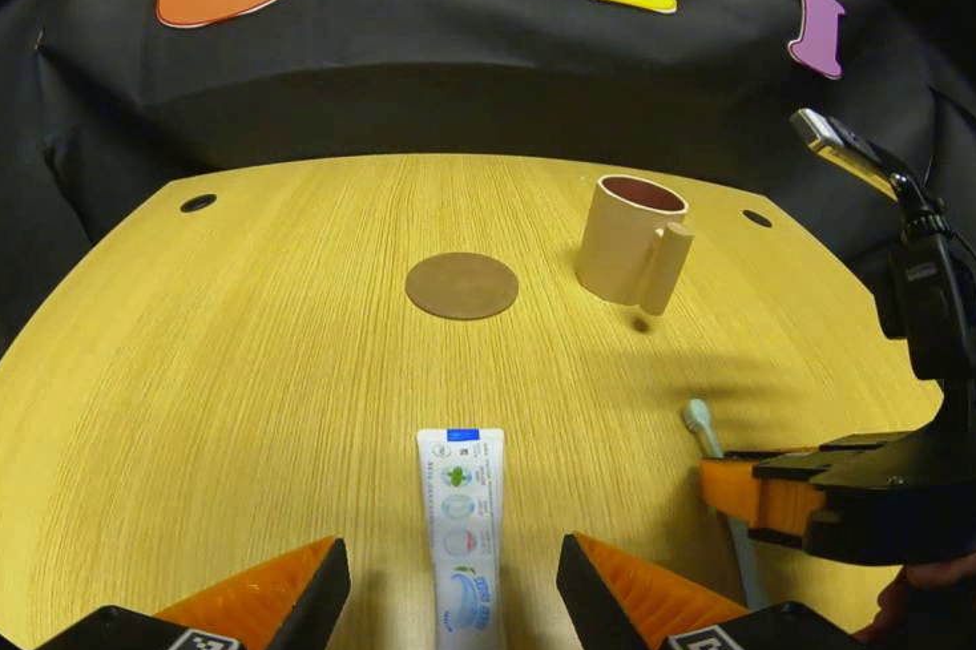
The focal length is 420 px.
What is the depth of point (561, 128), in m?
0.517
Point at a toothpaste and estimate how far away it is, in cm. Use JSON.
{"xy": [463, 554], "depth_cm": 17.7}
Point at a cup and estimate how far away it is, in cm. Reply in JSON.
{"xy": [632, 239], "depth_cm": 27.8}
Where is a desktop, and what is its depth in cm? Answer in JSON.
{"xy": [169, 422], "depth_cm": 23.5}
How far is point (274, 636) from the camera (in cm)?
8.0
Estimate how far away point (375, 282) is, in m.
0.333
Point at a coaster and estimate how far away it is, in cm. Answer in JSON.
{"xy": [462, 285], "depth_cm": 33.1}
